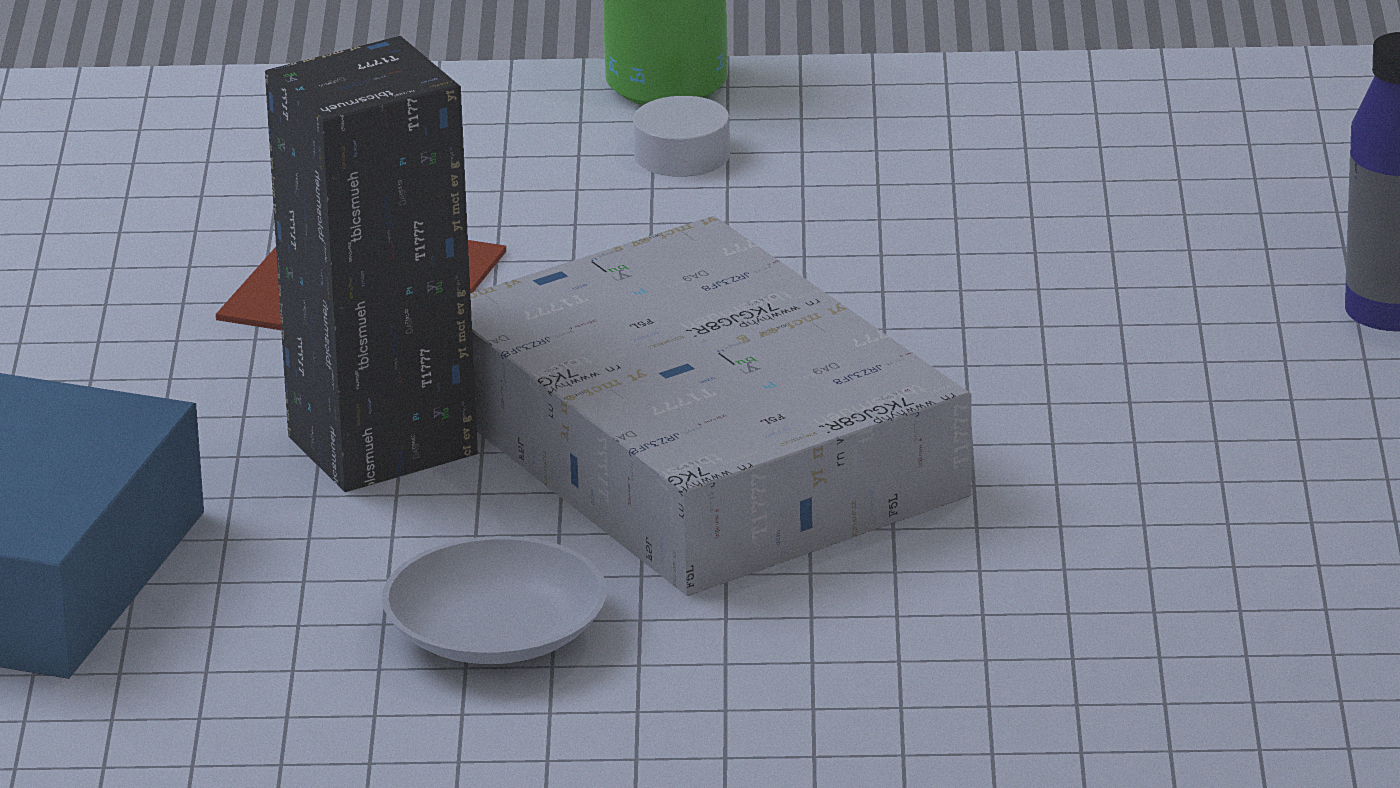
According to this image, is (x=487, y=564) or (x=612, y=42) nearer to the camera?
(x=487, y=564)

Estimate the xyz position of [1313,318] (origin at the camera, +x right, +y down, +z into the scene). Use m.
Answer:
(0.293, -0.036, 2.847)

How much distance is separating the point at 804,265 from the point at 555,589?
334 mm

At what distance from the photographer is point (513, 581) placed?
263.9cm

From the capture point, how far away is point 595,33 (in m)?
5.141

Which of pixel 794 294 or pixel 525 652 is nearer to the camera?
pixel 525 652

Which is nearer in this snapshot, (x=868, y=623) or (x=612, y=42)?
(x=868, y=623)

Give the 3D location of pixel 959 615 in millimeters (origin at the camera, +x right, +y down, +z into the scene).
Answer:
(114, 97, 2618)

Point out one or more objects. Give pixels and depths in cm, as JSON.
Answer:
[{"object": "bowl", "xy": [494, 598], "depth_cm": 263.1}, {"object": "cylinder", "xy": [681, 136], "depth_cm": 298.2}]

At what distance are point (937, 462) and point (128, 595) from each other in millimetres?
367

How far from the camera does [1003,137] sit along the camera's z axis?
118.95 inches

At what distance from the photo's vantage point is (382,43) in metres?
2.696

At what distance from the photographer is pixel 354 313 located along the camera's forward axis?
2.682 meters

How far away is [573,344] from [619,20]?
0.354 metres

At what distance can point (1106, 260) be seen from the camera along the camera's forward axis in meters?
2.903

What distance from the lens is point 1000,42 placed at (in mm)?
5108

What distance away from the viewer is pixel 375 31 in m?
5.154

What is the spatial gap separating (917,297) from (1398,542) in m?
0.316
